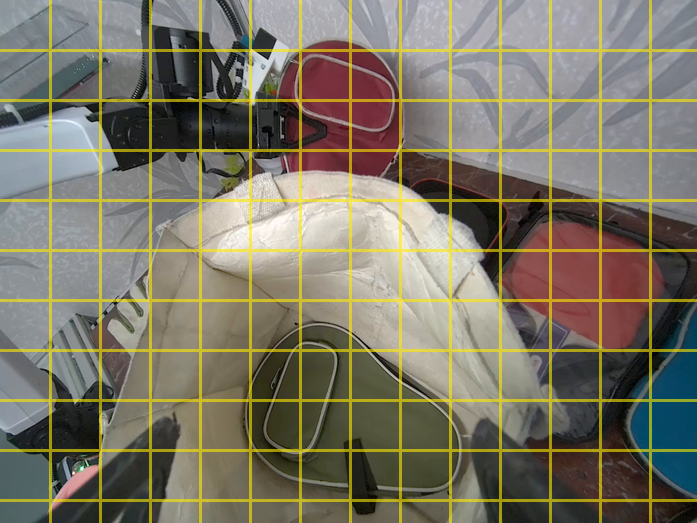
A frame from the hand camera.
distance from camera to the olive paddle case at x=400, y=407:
15 in
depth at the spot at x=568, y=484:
13 in
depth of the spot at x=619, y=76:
16 in
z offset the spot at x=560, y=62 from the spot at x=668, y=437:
4 in
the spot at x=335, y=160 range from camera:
19 in
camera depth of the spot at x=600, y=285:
16 in
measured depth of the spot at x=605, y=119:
17 in
